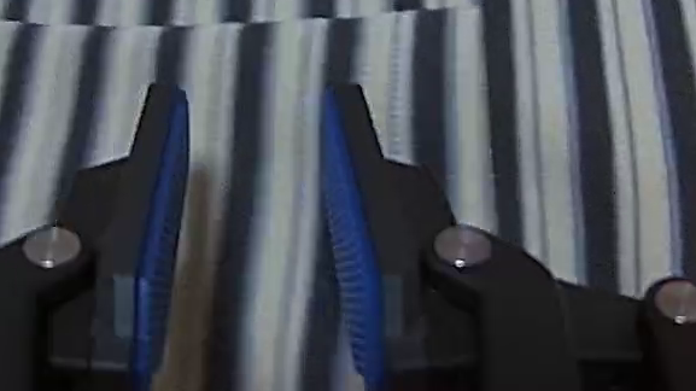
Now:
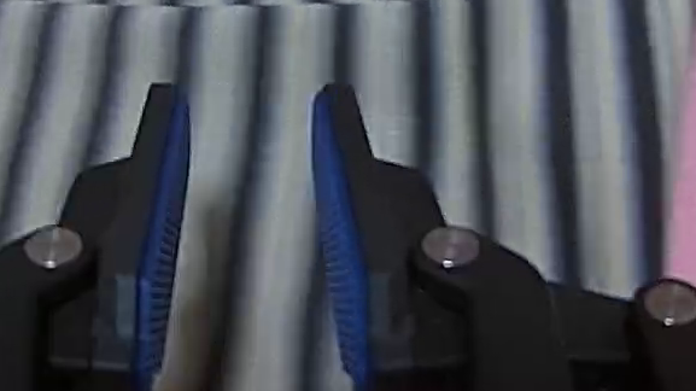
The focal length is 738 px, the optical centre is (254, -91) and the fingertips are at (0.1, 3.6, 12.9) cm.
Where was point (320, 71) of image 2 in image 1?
[324, 87]
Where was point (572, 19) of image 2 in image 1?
[600, 29]
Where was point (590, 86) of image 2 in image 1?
[620, 99]
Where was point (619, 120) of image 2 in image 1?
[654, 137]
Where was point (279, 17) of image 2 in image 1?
[276, 33]
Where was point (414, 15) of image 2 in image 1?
[426, 26]
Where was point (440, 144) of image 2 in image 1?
[458, 163]
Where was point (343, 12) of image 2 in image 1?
[347, 26]
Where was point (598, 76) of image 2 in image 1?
[630, 89]
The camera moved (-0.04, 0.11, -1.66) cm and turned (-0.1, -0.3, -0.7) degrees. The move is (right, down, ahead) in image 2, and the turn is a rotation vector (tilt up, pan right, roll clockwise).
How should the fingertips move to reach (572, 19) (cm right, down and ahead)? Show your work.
In image 1: (600, 29)
Lens distortion: too large to triangulate
Estimated depth: about 15.7 cm
Right of the camera: about 7.3 cm
Down from the camera: about 2.5 cm
Offset = (right, down, depth) - fingertips = (7.3, 2.5, 15.7) - (0.1, 3.6, 12.9) = (7.2, -1.1, 2.8) cm
If I closed now, would that point be between the fingertips? no
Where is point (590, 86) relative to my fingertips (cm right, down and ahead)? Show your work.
In image 1: (620, 99)
Lens distortion: too large to triangulate
Estimated depth: about 14.7 cm
Right of the camera: about 7.4 cm
Down from the camera: about 3.9 cm
Offset = (right, down, depth) - fingertips = (7.4, 3.9, 14.7) - (0.1, 3.6, 12.9) = (7.3, 0.3, 1.8) cm
If I closed now, would that point be between the fingertips? no
